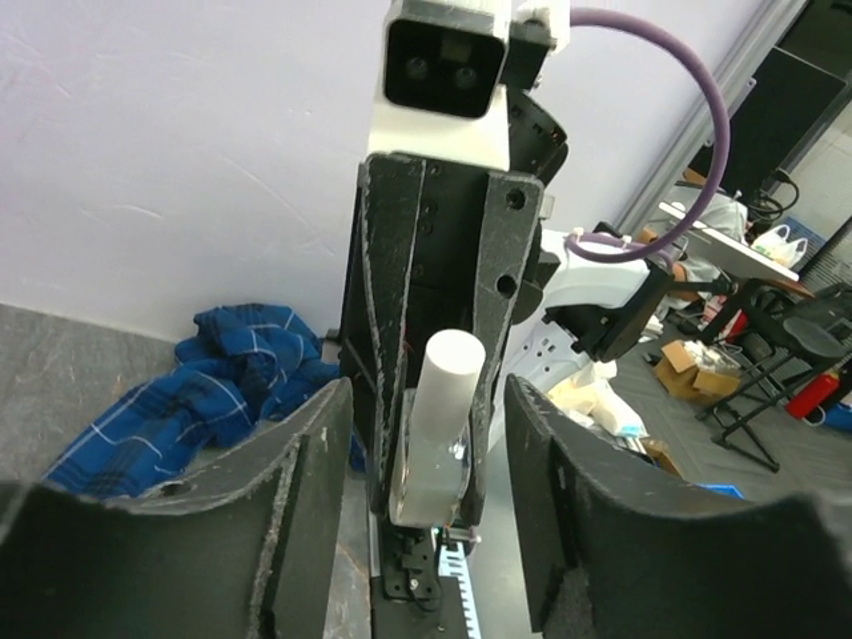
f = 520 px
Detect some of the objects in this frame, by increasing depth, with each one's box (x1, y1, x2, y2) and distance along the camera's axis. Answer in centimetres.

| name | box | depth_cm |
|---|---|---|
| blue plaid cloth | [45, 305, 339, 499] | 66.4 |
| black monitor | [690, 48, 848, 198] | 78.5 |
| white plastic bag | [591, 383, 648, 438] | 101.3 |
| white plastic bag | [771, 238, 808, 268] | 277.5 |
| black stool | [696, 317, 847, 473] | 283.5 |
| white plastic bag | [751, 225, 791, 258] | 290.0 |
| cardboard box | [654, 341, 739, 403] | 307.8 |
| red fire extinguisher | [785, 373, 840, 419] | 359.0 |

